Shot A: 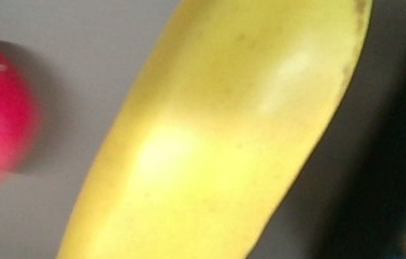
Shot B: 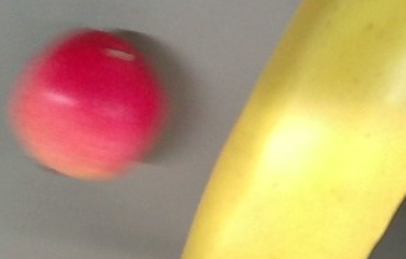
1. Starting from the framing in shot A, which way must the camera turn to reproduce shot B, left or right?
Left.
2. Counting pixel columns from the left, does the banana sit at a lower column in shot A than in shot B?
Yes.
